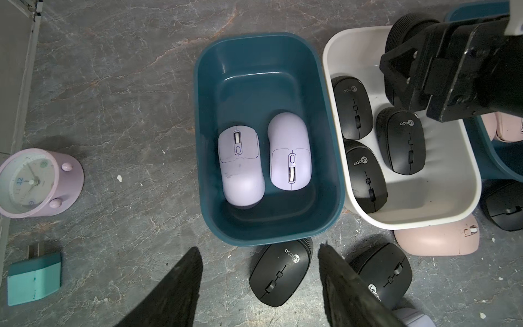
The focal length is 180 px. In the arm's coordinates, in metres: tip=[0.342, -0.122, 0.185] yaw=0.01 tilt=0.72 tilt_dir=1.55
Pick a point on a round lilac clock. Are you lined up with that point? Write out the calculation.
Round lilac clock: at (57, 181)
Where the gripper would land if lowered vertically: (258, 229)
Error right in the image ≈ -0.257 m
Error up in the image ≈ 0.058 m
Image right, in the arm's axes = (cos(yaw), sin(yaw)) = (cos(0.01), sin(0.01)) = (1.000, 0.010)
Image up, in the arm's axes = (-sin(yaw), cos(yaw)) = (-0.010, 1.000)
Move = error right × image right + error up × image up = -0.257 × (1.000, 0.010) + 0.058 × (-0.010, 1.000) = (-0.258, 0.055) m
New position = tip + move = (0.342, -0.122) + (-0.258, 0.055) = (0.084, -0.067) m
Distance to move = √((-0.258)² + 0.055²) = 0.264 m
Lined up (within 0.02 m)? 0.264 ≥ 0.02, so no
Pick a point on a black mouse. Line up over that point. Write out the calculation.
Black mouse: at (284, 262)
Where the gripper would land if lowered vertically: (258, 229)
Error right in the image ≈ 0.032 m
Error up in the image ≈ -0.037 m
Image right, in the arm's axes = (cos(yaw), sin(yaw)) = (cos(0.01), sin(0.01)) = (1.000, 0.010)
Image up, in the arm's axes = (-sin(yaw), cos(yaw)) = (-0.010, 1.000)
Move = error right × image right + error up × image up = 0.032 × (1.000, 0.010) + (-0.037) × (-0.010, 1.000) = (0.032, -0.037) m
New position = tip + move = (0.342, -0.122) + (0.032, -0.037) = (0.374, -0.159) m
Distance to move = √(0.032² + (-0.037)²) = 0.049 m
Lined up already (within 0.02 m)? 0.049 ≥ 0.02, so no
